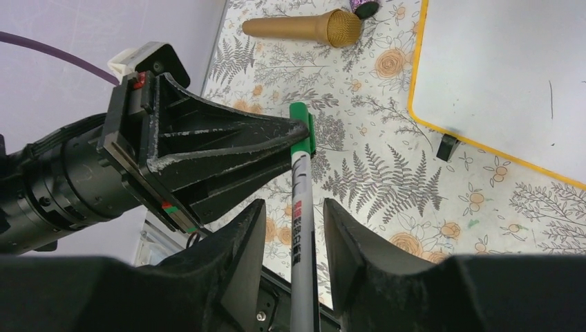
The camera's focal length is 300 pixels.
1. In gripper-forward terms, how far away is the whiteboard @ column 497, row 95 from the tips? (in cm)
Approximately 13.3 centimetres.
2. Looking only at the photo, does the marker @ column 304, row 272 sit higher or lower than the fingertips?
The marker @ column 304, row 272 is lower in the photo.
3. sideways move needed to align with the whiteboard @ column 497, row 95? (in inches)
About 6.9 inches to the right, I think.
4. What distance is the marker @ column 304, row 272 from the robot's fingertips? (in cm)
4.6 centimetres away.
